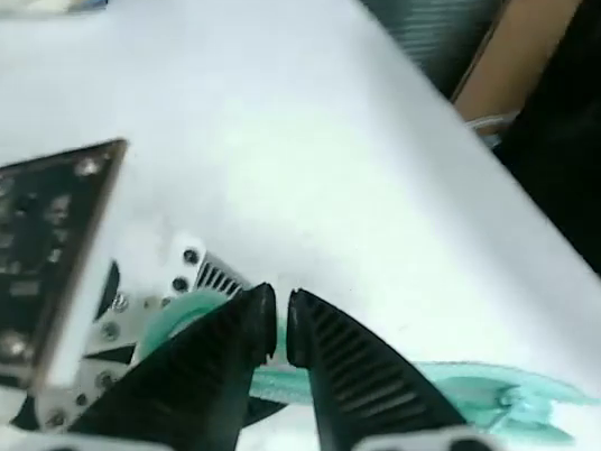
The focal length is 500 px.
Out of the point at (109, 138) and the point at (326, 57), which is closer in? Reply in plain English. Between the point at (109, 138) and the point at (326, 57), the lens is nearest to the point at (109, 138).
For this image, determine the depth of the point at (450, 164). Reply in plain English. From where the picture was taken, the point at (450, 164) is about 518 millimeters away.
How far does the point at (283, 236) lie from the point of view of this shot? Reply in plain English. The point at (283, 236) lies at roughly 409 millimeters from the camera.
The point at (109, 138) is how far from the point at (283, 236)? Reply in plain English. Going straight from the point at (283, 236) to the point at (109, 138) covers 163 millimeters.
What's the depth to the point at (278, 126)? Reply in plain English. In this image, the depth of the point at (278, 126) is roughly 480 millimeters.
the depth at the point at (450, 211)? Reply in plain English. The depth of the point at (450, 211) is 479 millimeters.
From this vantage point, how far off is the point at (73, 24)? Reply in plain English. The depth of the point at (73, 24) is 481 millimeters.
